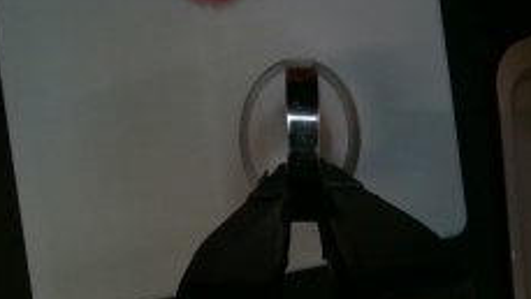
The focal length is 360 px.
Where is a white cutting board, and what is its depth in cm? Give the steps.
Location: (126, 93)
Edge pixels: (3, 85), (439, 23)
Size in pixels = √((439 − 3)² + (85 − 23)²) = 440 px
Actual size ≈ 28.5 cm
Distance from the camera = focal length × actual size ÷ size in pixels = 360 × 28.5 ÷ 440 = 23.3 cm
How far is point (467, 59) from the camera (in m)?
0.231
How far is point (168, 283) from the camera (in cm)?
24.1
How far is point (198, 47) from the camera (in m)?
0.233
